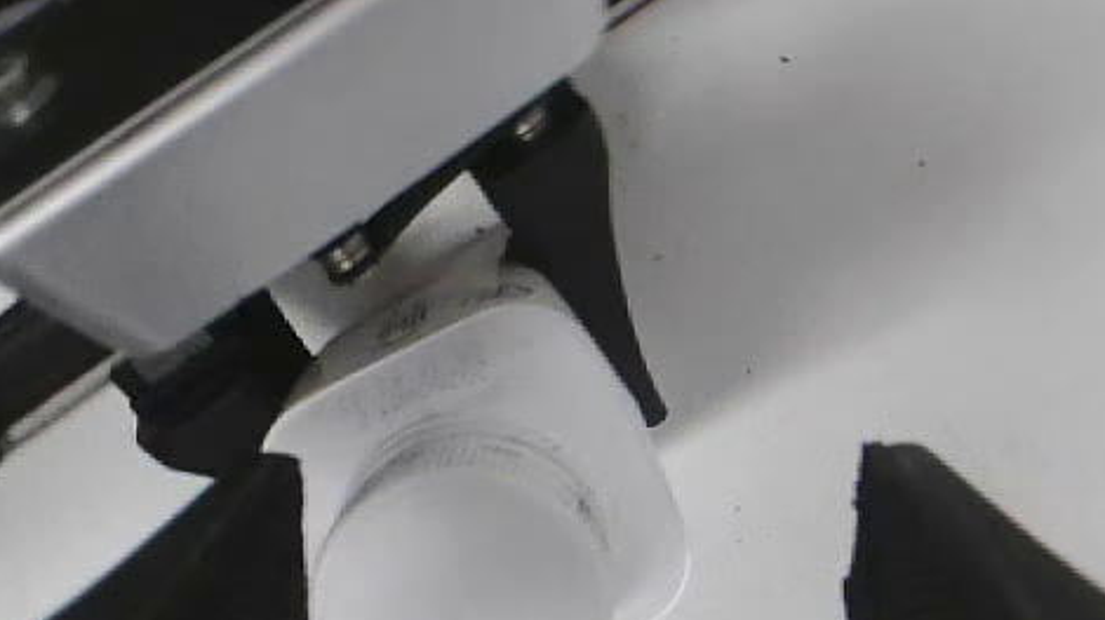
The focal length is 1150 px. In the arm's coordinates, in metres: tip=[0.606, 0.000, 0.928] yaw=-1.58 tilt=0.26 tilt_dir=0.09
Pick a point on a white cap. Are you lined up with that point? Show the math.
White cap: pixel (461, 604)
Where the gripper would land: (587, 415)
Error right in the image ~ -0.016 m
Error up in the image ~ -0.017 m
Image right, in the arm's axes = (cos(yaw), sin(yaw)) = (cos(-1.58), sin(-1.58)) = (-0.009, -1.000)
Image up, in the arm's axes = (-sin(yaw), cos(yaw)) = (1.000, -0.009)
Move = error right * image right + error up * image up = -0.016 * (-0.009, -1.000) + (-0.017) * (1.000, -0.009) = (-0.017, 0.016) m
Target = tip + move = (0.606, 0.000) + (-0.017, 0.016) = (0.589, 0.016) m
Length of the move = sqrt((-0.017)**2 + 0.016**2) = 0.023 m
Lined up (within 0.02 m)? 0.023 >= 0.02, so no
